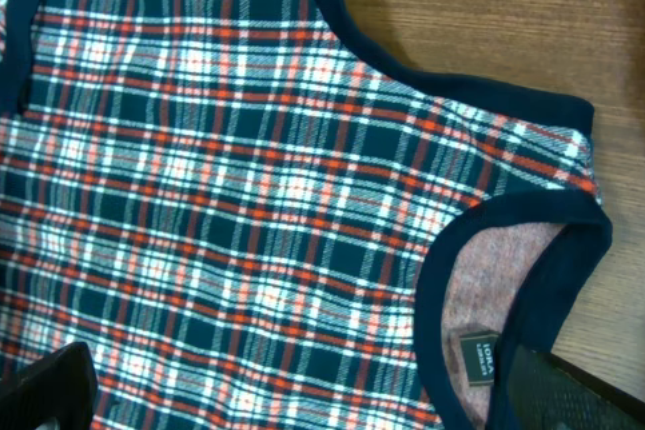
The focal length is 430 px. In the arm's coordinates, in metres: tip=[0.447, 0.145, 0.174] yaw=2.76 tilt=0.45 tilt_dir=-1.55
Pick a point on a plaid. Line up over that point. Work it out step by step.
Plaid: pixel (214, 195)
Spot straight below the gripper: (367, 260)
Error right in the image: about -0.103 m
Error up in the image: about 0.039 m
Image right, in the arm's axes = (cos(yaw), sin(yaw)) = (cos(2.76), sin(2.76)) = (-0.928, 0.372)
Image up, in the arm's axes = (-sin(yaw), cos(yaw)) = (-0.372, -0.928)
Move = error right * image right + error up * image up = -0.103 * (-0.928, 0.372) + 0.039 * (-0.372, -0.928) = (0.081, -0.075) m
Target = tip + move = (0.447, 0.145) + (0.081, -0.075) = (0.528, 0.070) m
Distance to move = sqrt(0.081^2 + (-0.075)^2) = 0.110 m
Lined up already (within 0.02 m)? 0.110 >= 0.02, so no
